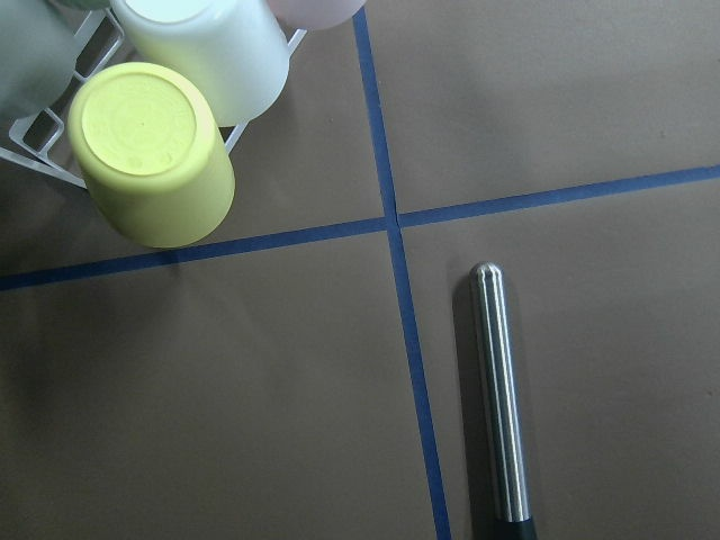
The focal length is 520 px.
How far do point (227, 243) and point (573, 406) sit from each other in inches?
10.65

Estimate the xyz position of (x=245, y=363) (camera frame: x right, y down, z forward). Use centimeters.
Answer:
(-8.0, 6.4, 36.6)

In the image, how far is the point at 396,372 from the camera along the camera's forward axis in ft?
1.210

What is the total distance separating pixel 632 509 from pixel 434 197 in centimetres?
26.3

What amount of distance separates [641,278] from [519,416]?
5.30 inches

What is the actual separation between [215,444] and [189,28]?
267 mm

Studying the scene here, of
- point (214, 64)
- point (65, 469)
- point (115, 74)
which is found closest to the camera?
point (115, 74)

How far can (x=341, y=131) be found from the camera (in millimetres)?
373

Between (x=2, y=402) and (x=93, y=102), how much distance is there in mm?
258

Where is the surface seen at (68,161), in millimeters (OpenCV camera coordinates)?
(-203, -78, 363)

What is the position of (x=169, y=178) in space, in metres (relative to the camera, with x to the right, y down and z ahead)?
(-0.079, -0.039, 0.216)

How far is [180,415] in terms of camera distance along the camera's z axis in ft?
1.191

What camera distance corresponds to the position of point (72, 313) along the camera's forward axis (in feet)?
1.190

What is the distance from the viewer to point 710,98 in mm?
382

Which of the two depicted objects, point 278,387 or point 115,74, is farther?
point 278,387

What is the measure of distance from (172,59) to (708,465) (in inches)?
16.93

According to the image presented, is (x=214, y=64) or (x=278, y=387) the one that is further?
(x=278, y=387)

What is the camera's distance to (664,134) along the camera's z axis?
1.247ft

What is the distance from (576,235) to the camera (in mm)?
376

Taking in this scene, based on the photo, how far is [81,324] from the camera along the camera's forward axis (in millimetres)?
363

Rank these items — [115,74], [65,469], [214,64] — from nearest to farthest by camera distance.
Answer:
[115,74] → [214,64] → [65,469]

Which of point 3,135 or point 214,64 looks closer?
point 214,64

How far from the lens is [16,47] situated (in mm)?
261
